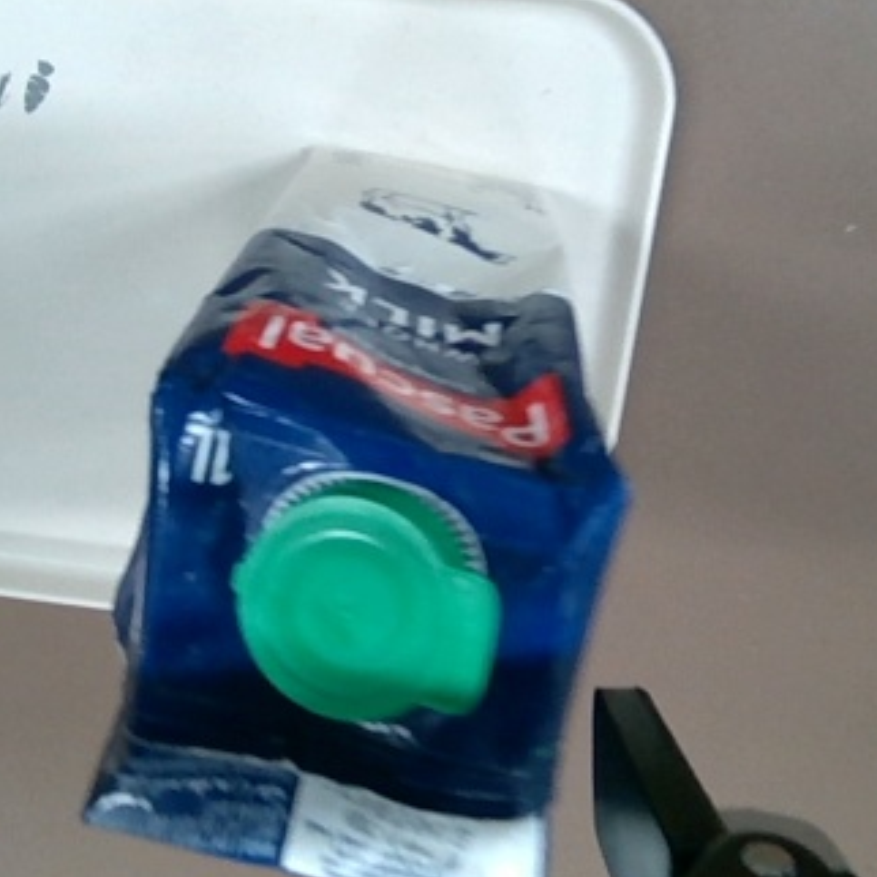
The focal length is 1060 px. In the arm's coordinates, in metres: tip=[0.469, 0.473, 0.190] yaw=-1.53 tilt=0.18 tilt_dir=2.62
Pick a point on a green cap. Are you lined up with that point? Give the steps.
Green cap: at (360, 608)
Where the gripper would land: (282, 709)
Error right in the image: about 0.013 m
Error up in the image: about 0.025 m
Image right, in the arm's axes = (cos(yaw), sin(yaw)) = (cos(-1.53), sin(-1.53)) = (0.041, -0.999)
Image up, in the arm's axes = (-sin(yaw), cos(yaw)) = (0.999, 0.041)
Move = error right * image right + error up * image up = 0.013 * (0.041, -0.999) + 0.025 * (0.999, 0.041) = (0.026, -0.012) m
Target = tip + move = (0.469, 0.473) + (0.026, -0.012) = (0.495, 0.461) m
Distance to move = sqrt(0.026^2 + (-0.012)^2) = 0.029 m
Lined up (within 0.02 m)? 0.029 >= 0.02, so no
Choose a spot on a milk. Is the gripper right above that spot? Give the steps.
Milk: at (374, 488)
Where the gripper would land: (282, 709)
Error right in the image: about 0.015 m
Error up in the image: about 0.039 m
Image right, in the arm's axes = (cos(yaw), sin(yaw)) = (cos(-1.53), sin(-1.53)) = (0.041, -0.999)
Image up, in the arm's axes = (-sin(yaw), cos(yaw)) = (0.999, 0.041)
Move = error right * image right + error up * image up = 0.015 * (0.041, -0.999) + 0.039 * (0.999, 0.041) = (0.040, -0.013) m
Target = tip + move = (0.469, 0.473) + (0.040, -0.013) = (0.509, 0.460) m
Distance to move = sqrt(0.040^2 + (-0.013)^2) = 0.042 m
Lined up (within 0.02 m)? 0.042 >= 0.02, so no
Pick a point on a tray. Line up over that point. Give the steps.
Tray: at (23, 295)
Where the gripper would land: (282, 709)
Error right in the image: about -0.114 m
Error up in the image: about 0.019 m
Image right, in the arm's axes = (cos(yaw), sin(yaw)) = (cos(-1.53), sin(-1.53)) = (0.041, -0.999)
Image up, in the arm's axes = (-sin(yaw), cos(yaw)) = (0.999, 0.041)
Move = error right * image right + error up * image up = -0.114 * (0.041, -0.999) + 0.019 * (0.999, 0.041) = (0.014, 0.115) m
Target = tip + move = (0.469, 0.473) + (0.014, 0.115) = (0.483, 0.588) m
Distance to move = sqrt(0.014^2 + 0.115^2) = 0.116 m
Lined up before the move (within 0.02 m)? 0.116 >= 0.02, so no
